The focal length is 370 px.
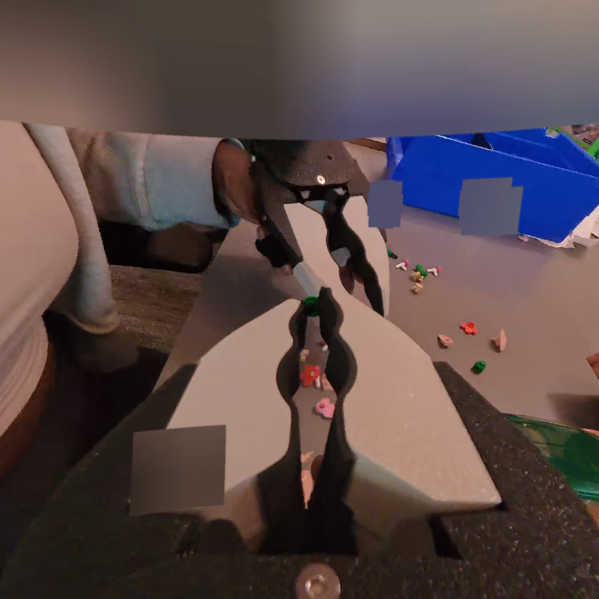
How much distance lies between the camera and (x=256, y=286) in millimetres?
345

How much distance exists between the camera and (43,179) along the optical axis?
0.241m

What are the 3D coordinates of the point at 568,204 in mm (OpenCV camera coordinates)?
(377, -129, 509)

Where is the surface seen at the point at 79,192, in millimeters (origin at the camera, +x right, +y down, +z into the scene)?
(-150, -73, 277)

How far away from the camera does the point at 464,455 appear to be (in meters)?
0.067

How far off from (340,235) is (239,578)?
0.248 meters

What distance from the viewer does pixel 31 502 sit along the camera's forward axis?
257 mm

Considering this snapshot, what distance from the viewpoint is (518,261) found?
0.486 metres

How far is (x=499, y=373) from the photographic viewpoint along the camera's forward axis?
31.3cm

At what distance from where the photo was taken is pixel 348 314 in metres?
0.113

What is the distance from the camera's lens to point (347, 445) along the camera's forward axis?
70 mm

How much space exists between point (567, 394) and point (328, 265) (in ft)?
0.811

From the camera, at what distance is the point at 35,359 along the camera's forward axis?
0.270m

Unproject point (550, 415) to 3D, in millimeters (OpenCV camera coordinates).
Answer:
(206, 96, 285)

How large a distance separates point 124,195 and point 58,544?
32.2 centimetres
